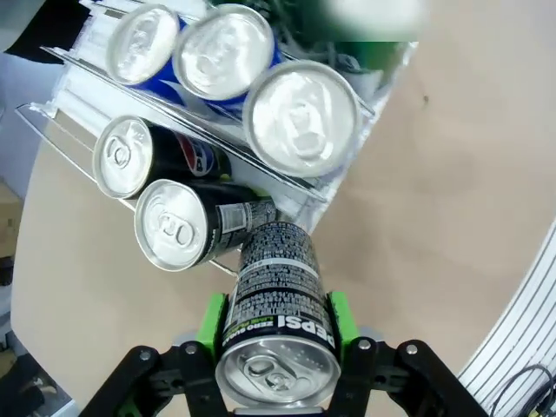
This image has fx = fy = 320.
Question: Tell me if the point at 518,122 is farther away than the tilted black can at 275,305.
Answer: Yes.

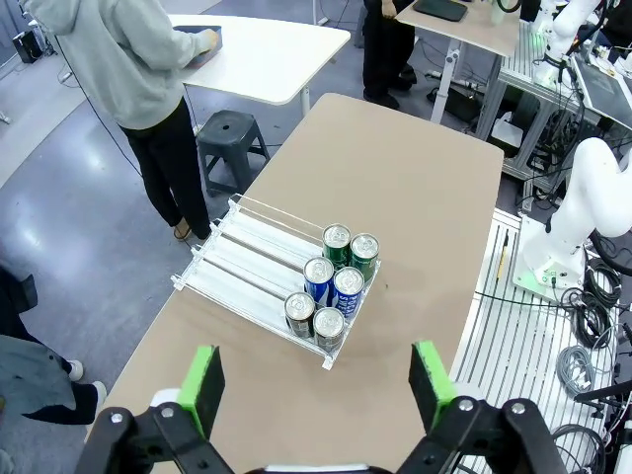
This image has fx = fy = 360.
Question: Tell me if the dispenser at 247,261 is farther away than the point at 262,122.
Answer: No.

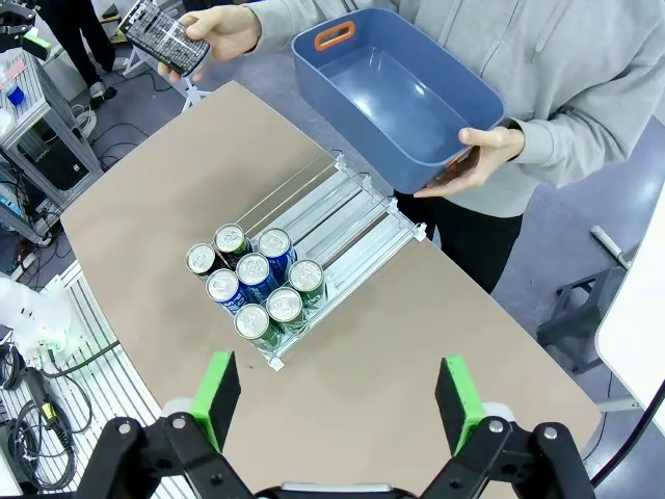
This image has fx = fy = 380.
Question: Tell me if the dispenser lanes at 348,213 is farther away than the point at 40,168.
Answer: No.

